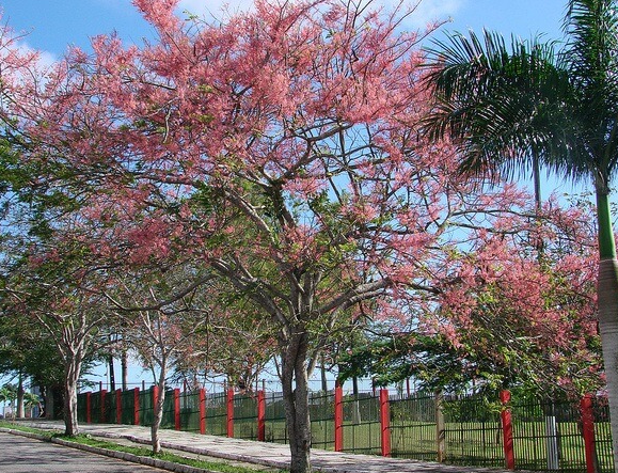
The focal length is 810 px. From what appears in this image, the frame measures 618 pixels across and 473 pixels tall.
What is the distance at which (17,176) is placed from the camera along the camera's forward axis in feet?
39.6

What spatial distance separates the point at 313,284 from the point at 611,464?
665 cm

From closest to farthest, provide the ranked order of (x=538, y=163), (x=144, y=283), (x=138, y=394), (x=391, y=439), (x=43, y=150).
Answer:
1. (x=538, y=163)
2. (x=43, y=150)
3. (x=144, y=283)
4. (x=391, y=439)
5. (x=138, y=394)

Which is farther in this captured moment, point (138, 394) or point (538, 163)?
point (138, 394)

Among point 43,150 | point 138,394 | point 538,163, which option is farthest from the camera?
point 138,394

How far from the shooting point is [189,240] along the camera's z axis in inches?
498

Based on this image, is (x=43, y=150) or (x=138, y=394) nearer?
(x=43, y=150)

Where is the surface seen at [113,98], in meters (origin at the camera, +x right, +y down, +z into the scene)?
(-2.97, -2.09, 12.28)

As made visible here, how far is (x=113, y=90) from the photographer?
40.1 ft

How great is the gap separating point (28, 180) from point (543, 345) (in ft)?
28.5

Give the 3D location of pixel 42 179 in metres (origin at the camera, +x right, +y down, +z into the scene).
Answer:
(-4.19, -0.89, 12.69)

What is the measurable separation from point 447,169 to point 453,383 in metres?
8.05

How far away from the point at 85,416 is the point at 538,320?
32993 millimetres

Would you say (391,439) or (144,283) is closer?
(144,283)

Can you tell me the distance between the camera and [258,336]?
1902cm

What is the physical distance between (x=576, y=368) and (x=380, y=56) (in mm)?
6207

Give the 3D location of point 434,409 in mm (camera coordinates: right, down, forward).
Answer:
(2911, 3997, 18665)

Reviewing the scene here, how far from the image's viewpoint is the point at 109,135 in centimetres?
1241

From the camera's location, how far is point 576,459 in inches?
619

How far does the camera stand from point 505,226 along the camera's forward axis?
13643mm

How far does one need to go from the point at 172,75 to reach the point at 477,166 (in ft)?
16.9

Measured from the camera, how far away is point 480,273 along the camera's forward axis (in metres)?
12.2

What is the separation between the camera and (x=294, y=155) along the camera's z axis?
13794 mm
